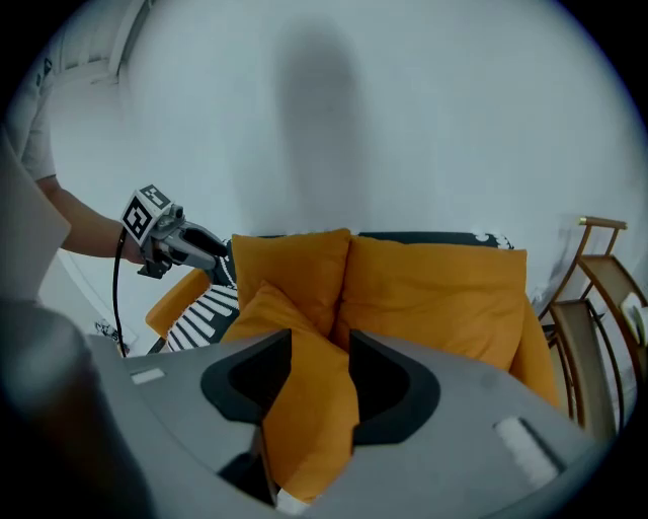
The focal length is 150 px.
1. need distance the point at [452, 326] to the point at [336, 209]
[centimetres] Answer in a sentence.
The estimated distance from the point at [336, 209] to the point at [452, 326] is 45.6cm.
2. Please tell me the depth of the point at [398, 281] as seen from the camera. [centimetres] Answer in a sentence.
The point at [398, 281] lies at roughly 33.4cm from the camera.
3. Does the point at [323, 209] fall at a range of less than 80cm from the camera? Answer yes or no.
yes
